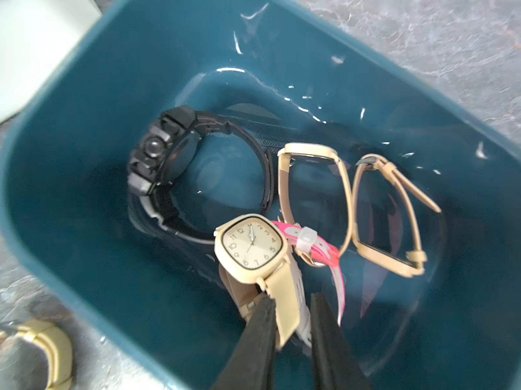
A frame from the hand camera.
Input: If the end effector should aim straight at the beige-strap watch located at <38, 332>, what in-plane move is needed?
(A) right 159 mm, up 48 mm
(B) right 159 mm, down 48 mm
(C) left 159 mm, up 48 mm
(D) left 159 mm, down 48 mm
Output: D
